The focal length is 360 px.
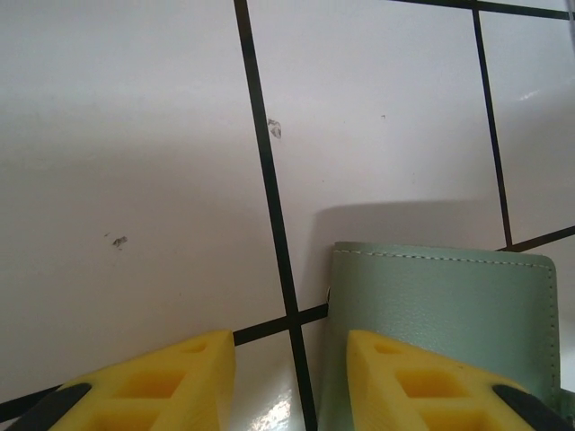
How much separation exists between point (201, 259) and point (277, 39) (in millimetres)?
67

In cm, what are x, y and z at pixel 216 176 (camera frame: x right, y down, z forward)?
(-1.9, -1.1, 9.6)

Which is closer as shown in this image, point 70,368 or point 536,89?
point 70,368

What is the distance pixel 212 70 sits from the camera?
9.6 centimetres

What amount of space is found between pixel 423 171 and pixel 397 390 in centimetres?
8.5

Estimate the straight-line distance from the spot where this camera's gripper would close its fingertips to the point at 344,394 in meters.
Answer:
0.019

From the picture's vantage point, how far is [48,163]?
80mm

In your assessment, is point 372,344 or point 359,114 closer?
point 372,344

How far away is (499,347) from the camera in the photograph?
0.100 m

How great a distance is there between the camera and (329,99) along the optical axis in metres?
0.111

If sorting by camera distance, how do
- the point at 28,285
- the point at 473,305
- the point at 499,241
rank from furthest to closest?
the point at 499,241 > the point at 473,305 > the point at 28,285

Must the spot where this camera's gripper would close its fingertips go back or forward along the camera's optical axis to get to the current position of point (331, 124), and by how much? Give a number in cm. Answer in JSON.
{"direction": "forward", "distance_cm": 1.8}

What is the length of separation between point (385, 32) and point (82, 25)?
0.093 metres

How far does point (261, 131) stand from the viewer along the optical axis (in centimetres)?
10.2

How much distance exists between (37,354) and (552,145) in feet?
0.670

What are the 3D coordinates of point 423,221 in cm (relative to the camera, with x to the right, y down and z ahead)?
(4.9, 0.1, 12.5)

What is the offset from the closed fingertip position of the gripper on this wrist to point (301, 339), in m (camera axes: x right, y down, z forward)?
(0.003, 0.002, 0.010)

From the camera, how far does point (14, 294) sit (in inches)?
3.02

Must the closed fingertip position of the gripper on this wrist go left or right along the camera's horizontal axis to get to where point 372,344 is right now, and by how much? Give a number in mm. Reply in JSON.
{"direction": "right", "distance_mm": 18}

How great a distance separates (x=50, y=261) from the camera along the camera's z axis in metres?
0.080

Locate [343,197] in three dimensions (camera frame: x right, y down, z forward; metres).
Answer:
(0.018, -0.006, 0.112)

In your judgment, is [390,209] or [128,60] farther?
[390,209]

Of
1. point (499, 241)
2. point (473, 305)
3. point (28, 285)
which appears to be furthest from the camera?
point (499, 241)

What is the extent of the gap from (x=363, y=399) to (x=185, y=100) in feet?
0.276

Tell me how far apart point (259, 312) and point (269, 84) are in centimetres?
6.5

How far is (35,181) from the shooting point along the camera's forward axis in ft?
0.259

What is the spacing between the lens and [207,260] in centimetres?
9.4
